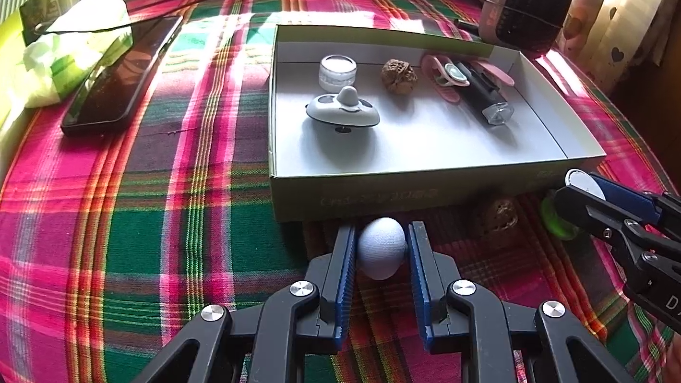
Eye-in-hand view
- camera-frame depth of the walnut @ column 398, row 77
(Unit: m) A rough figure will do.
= 0.21
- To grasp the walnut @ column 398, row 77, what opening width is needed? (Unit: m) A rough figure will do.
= 0.03
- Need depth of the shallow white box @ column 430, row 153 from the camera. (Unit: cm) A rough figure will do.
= 19
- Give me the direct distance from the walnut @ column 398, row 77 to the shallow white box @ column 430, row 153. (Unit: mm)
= 60
